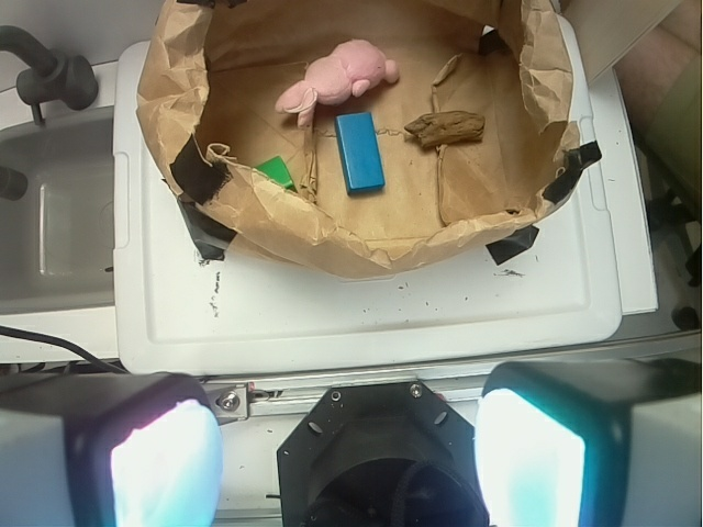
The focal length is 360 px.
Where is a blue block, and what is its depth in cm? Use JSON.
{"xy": [359, 152], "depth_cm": 28.6}
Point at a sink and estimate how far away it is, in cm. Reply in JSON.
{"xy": [55, 221], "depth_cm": 34.5}
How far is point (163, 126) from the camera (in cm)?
18.6
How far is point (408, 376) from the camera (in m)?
0.282
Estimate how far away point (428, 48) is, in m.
0.302
